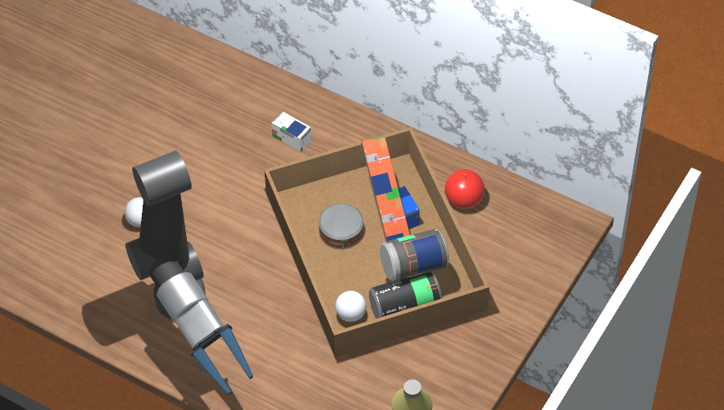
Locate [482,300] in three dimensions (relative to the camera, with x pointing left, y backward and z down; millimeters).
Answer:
(-222, -3570, 175)

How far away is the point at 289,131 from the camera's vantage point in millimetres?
3804

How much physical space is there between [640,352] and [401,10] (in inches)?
31.42

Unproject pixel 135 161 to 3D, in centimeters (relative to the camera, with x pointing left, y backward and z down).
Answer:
(44.5, -382.0, -8.5)

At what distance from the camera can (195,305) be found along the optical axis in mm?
3422

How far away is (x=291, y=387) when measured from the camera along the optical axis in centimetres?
350.7

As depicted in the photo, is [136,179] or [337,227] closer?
[136,179]

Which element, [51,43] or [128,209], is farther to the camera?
[51,43]

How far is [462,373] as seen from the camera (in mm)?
3521

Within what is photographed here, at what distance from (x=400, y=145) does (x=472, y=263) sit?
0.330 m

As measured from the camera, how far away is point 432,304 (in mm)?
3521

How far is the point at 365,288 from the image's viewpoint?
3.631 m

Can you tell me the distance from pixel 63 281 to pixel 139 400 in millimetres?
813

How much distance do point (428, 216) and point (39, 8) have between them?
38.23 inches

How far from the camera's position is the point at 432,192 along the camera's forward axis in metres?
3.727

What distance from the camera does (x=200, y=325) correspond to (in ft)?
11.190
